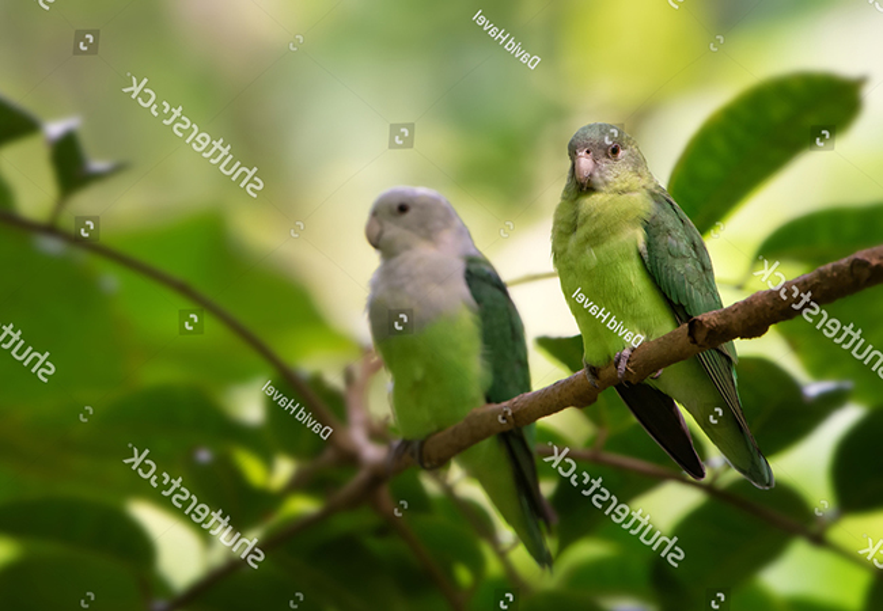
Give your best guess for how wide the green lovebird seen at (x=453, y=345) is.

0.045 m.

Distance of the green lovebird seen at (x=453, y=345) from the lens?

0.365 m.

